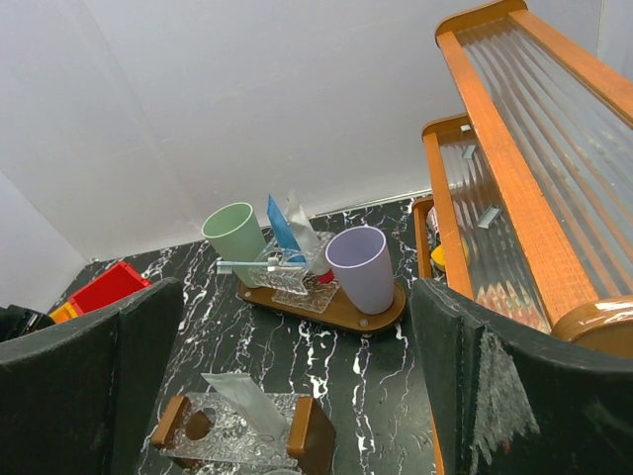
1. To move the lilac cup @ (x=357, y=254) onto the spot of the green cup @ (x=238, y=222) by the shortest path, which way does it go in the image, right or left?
Left
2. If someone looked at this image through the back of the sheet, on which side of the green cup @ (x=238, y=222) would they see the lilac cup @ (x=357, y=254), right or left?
Left
